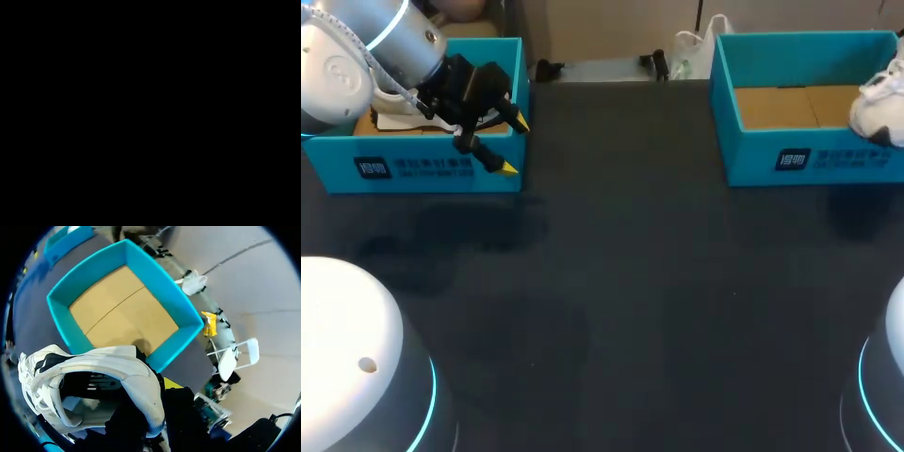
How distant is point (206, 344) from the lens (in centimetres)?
139.4

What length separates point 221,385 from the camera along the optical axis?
3.891 ft

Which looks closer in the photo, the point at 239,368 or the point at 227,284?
the point at 227,284

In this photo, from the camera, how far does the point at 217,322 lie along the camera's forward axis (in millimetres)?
1478

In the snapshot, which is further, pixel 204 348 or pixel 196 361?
pixel 204 348

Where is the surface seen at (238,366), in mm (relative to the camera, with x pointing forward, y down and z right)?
(1520, 519, 1704)

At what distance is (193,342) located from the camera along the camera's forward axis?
41.1 cm

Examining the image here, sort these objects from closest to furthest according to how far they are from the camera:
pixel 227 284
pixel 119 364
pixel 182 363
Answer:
pixel 119 364, pixel 182 363, pixel 227 284

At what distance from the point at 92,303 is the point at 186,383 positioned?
20.20 inches

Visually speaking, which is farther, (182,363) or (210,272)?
(210,272)

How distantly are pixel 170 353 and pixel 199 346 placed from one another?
236mm

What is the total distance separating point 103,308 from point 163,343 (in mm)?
254

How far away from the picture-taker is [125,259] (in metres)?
0.269

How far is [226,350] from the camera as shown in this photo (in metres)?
0.977

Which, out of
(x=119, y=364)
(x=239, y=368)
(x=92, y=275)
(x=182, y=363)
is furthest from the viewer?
(x=239, y=368)

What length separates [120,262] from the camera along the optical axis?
272 millimetres

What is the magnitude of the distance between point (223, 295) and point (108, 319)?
4.959ft

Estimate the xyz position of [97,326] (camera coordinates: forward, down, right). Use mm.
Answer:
(295, -53, -207)

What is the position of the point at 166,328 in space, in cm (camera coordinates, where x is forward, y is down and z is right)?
(36.3, -4.8, 3.5)

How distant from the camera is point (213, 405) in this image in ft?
3.017

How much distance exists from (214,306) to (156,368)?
1689 millimetres

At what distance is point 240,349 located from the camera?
1499 millimetres

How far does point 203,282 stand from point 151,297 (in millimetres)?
1092
